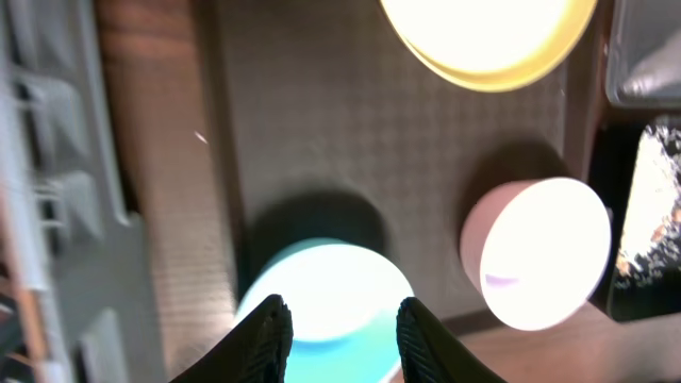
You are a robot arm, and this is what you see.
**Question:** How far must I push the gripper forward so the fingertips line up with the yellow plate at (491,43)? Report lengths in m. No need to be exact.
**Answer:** I'd say 0.21 metres.

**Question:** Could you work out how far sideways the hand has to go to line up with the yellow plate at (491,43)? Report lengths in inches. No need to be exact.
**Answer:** My estimate is 4 inches to the right.

